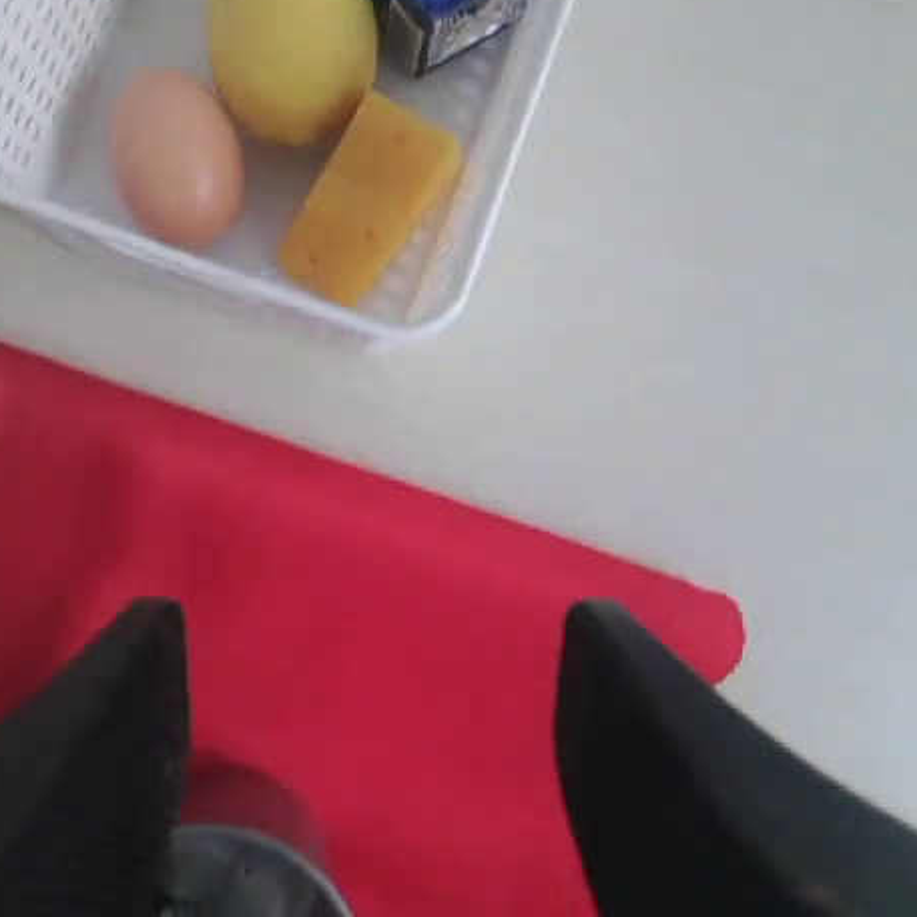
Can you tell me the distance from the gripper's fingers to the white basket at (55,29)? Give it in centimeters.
Roughly 25.0 cm.
